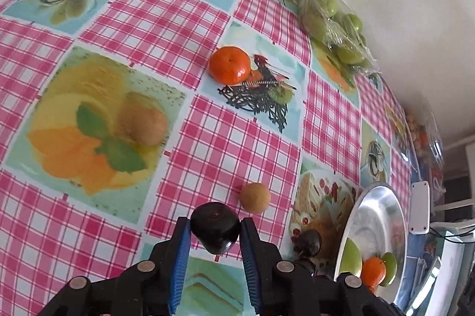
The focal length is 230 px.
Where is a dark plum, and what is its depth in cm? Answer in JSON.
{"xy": [216, 231], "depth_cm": 11.7}
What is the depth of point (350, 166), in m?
0.27
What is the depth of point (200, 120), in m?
0.19
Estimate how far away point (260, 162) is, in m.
0.21
